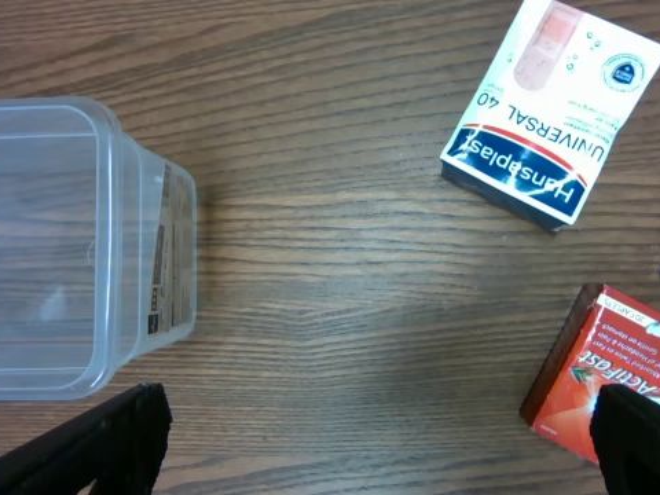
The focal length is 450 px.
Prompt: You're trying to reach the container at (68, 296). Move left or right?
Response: left

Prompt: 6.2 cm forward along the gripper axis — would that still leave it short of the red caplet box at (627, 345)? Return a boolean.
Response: True

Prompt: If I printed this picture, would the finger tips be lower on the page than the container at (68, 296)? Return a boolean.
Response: True

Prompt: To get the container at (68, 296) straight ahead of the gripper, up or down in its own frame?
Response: down

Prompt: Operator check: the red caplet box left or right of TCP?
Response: right

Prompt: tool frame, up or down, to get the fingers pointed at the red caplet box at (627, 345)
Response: down

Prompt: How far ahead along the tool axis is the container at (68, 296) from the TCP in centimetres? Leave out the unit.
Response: 18.3

